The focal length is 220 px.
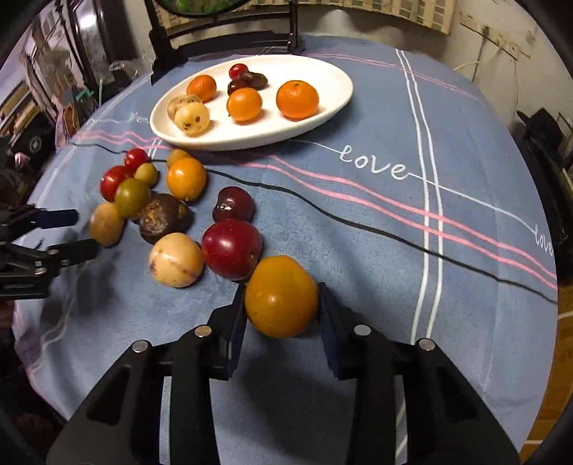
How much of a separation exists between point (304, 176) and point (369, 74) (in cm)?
25.2

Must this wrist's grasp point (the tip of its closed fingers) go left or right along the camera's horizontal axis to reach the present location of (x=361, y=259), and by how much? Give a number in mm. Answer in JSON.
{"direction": "right", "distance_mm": 52}

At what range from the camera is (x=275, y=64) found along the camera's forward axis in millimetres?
278

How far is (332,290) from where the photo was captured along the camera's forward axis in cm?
13.3

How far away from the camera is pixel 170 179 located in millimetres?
166

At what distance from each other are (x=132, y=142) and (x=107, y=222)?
0.149 meters

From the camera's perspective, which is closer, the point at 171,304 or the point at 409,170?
the point at 171,304

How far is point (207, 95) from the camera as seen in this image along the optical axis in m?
0.245

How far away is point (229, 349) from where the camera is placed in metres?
0.071

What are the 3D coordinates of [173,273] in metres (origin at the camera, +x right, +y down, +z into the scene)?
(-0.072, 0.026, 0.130)

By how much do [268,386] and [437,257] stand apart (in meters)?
0.148

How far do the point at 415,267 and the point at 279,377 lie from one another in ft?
0.383

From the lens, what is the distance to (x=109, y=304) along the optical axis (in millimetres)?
139

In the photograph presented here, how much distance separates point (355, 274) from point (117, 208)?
21.2cm

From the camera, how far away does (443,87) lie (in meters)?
0.246

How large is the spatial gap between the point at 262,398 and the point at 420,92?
40.6 centimetres

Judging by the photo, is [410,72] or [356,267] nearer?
[356,267]

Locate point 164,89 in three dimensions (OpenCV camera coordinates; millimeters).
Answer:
(-237, -286, 319)

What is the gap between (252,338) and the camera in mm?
125

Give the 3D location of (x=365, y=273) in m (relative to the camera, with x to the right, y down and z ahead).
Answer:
(0.055, 0.027, 0.138)

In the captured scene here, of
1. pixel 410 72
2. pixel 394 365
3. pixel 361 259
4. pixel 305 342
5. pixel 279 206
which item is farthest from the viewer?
pixel 410 72

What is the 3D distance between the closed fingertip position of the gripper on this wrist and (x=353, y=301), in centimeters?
4.3

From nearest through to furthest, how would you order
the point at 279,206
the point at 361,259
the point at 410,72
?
the point at 361,259 → the point at 279,206 → the point at 410,72

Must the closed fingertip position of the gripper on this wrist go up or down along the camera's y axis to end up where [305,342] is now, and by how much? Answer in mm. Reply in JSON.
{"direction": "down", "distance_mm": 29}

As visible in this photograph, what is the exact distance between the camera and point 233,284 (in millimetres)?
146

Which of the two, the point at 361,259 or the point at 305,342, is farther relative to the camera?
the point at 361,259

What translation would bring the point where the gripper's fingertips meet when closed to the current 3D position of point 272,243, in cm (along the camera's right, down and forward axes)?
(-0.9, -3.0, 2.5)
